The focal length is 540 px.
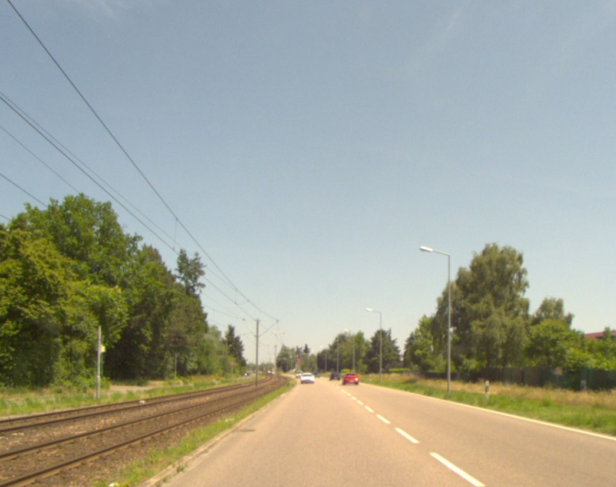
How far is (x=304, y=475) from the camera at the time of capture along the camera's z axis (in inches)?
322

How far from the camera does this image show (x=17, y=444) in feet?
37.9

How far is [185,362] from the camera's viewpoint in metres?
69.1

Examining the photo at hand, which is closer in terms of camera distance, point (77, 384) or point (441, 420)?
point (441, 420)

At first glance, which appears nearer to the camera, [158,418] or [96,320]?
[158,418]

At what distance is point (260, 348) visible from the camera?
5804cm

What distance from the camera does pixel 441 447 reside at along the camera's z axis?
422 inches

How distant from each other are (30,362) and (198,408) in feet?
50.3

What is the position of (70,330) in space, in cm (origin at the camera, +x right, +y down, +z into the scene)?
(-1722, 637, 3894)

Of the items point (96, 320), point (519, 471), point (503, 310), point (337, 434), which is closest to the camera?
point (519, 471)

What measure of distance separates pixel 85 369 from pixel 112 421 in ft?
83.1

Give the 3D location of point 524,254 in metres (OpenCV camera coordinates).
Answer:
(21.87, 1.30, 54.98)

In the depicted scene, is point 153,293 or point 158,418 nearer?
point 158,418

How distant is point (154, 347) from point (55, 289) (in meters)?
28.3

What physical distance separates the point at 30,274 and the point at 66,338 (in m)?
8.53

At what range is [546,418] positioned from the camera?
15.4 meters

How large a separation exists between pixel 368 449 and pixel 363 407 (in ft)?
39.3

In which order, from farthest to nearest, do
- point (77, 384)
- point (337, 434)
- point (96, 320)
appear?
point (96, 320) > point (77, 384) > point (337, 434)

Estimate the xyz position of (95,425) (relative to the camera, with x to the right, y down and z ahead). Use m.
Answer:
(-6.42, 5.42, 15.44)

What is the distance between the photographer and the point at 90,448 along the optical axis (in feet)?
36.5

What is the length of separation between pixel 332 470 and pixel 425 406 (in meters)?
15.2

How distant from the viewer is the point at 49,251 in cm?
3311

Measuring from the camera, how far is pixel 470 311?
2096 inches
